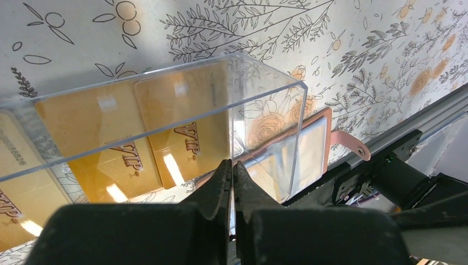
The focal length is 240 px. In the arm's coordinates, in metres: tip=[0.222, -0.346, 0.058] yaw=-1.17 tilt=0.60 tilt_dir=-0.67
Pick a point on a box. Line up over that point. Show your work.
Box: at (265, 110)
Where the gripper would land: (207, 137)
Offset right in the image ~ 0.059 m
Offset up in the image ~ 0.001 m
Image right, in the arm's axes = (cos(yaw), sin(yaw)) = (cos(-1.17), sin(-1.17)) = (0.390, -0.921)
Image up, in the arm's axes = (-sin(yaw), cos(yaw)) = (0.921, 0.390)
Move = offset right * image right + offset up * image up = 0.059 * (0.390, -0.921) + 0.001 * (0.921, 0.390) = (0.024, -0.054) m
Goal = tip + move = (0.222, -0.346) + (0.024, -0.054) = (0.246, -0.400) m
Distance to move = sqrt(0.024**2 + (-0.054)**2) = 0.059 m
Lined up to begin with (within 0.02 m)? 0.059 >= 0.02, so no
